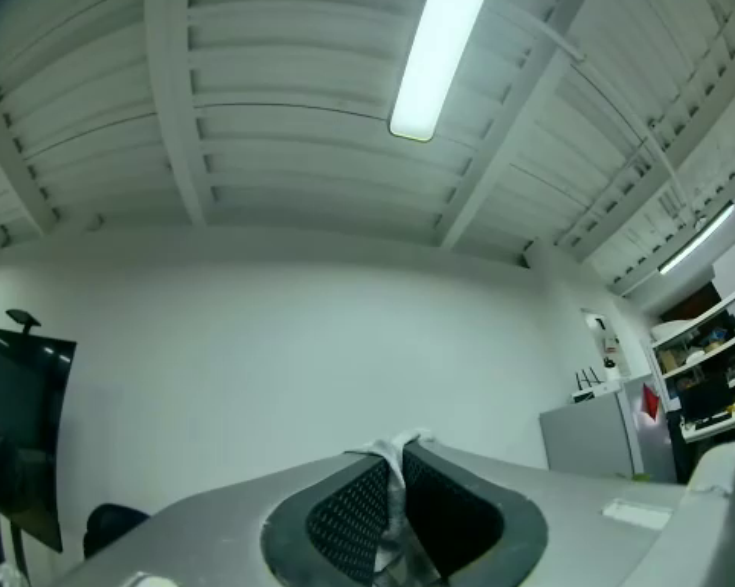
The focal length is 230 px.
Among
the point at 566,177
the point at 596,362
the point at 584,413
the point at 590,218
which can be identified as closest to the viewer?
the point at 584,413

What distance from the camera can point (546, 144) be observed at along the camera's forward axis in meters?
1.077

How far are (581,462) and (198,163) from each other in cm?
258.7

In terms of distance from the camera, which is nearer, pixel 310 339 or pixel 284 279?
pixel 310 339

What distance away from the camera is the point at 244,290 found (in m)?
1.120

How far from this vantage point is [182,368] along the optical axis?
837mm

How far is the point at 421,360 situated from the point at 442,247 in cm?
89.7

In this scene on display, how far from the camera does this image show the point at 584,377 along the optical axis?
1.062 m

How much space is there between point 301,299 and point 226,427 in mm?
675

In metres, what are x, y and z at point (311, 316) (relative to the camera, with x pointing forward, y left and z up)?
(1.108, 0.273, -0.109)

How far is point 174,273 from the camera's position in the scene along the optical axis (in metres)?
1.094

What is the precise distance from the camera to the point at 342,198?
147.7 cm

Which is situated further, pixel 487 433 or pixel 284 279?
pixel 284 279

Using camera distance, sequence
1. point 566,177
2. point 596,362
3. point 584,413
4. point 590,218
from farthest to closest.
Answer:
point 590,218, point 566,177, point 596,362, point 584,413

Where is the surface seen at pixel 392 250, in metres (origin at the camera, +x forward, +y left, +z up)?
(1.492, -0.162, 0.281)

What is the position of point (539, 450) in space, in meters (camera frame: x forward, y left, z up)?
(0.871, -0.929, -0.834)

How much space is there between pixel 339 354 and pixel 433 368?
47.2cm

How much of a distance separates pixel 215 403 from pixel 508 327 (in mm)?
1658

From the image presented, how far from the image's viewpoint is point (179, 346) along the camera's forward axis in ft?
2.909

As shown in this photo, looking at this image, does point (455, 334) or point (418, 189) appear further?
point (418, 189)

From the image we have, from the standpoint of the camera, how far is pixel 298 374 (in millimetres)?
934

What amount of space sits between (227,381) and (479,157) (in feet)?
5.696

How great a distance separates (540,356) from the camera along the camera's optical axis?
48.99 inches
